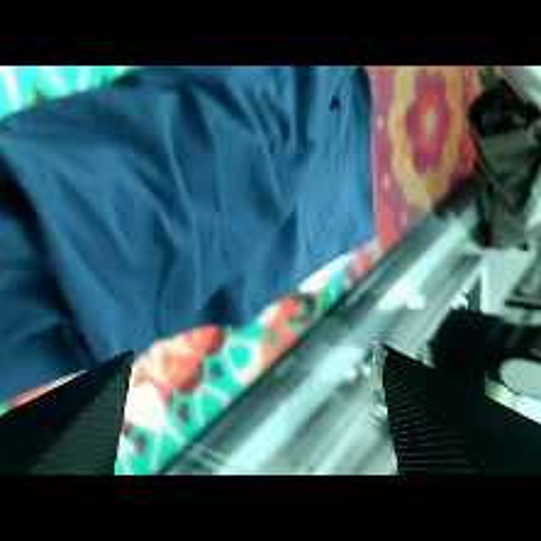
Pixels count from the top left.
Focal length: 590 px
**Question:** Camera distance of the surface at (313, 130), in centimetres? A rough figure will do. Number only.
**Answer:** 48

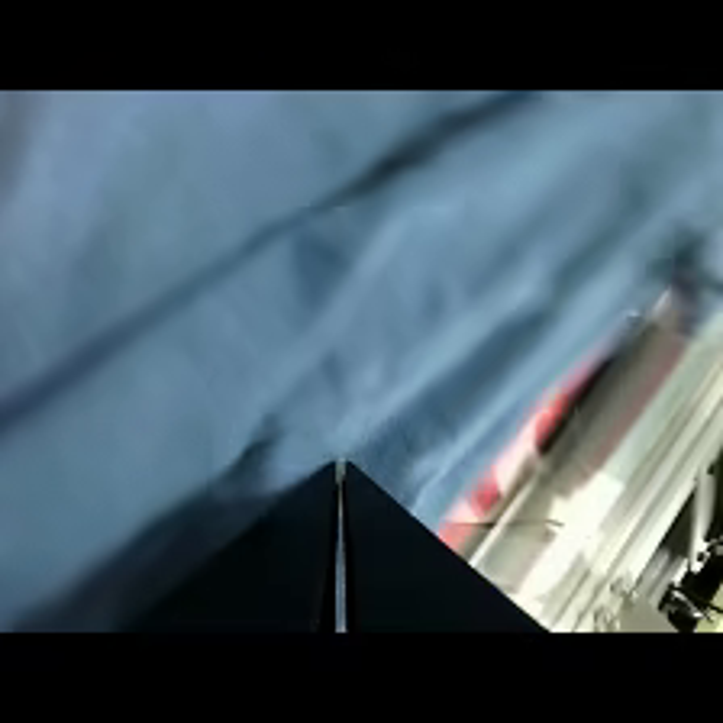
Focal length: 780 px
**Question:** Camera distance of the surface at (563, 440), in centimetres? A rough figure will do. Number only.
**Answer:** 39

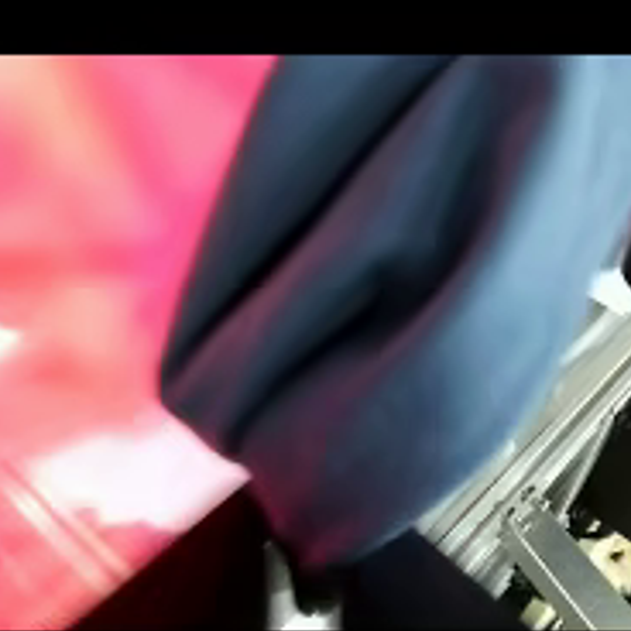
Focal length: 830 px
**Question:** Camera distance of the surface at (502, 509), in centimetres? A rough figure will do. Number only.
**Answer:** 44

